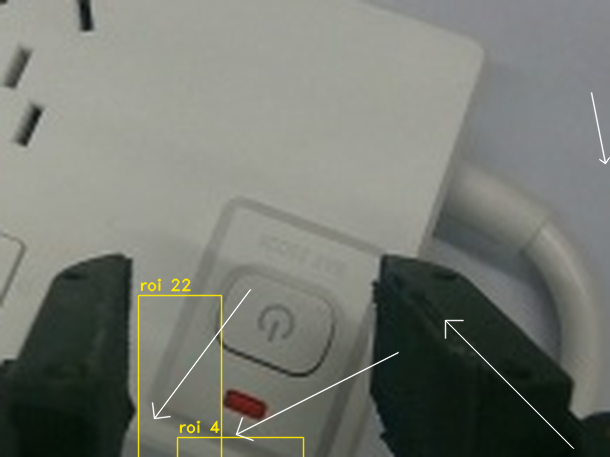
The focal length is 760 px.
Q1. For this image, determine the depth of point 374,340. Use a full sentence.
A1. The distance between the camera and point 374,340 comes out to 120 millimetres.

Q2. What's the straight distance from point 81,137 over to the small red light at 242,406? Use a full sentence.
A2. The actual distance between point 81,137 and the small red light at 242,406 is close to 52 millimetres.

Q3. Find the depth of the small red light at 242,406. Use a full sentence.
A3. The small red light at 242,406 lies at roughly 116 millimetres from the camera.

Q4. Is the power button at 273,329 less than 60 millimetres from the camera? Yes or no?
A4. no

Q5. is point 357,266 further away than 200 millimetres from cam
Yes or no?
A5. no

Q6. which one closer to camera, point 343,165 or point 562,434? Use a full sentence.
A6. Of point 343,165 and point 562,434, the lower depth value goes to point 562,434.

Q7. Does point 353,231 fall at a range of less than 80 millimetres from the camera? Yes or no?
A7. no

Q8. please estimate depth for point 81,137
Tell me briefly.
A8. Point 81,137 is at a depth of 126 millimetres.

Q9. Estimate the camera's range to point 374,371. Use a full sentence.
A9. Relative to the camera, point 374,371 sits at a depth of 119 millimetres.

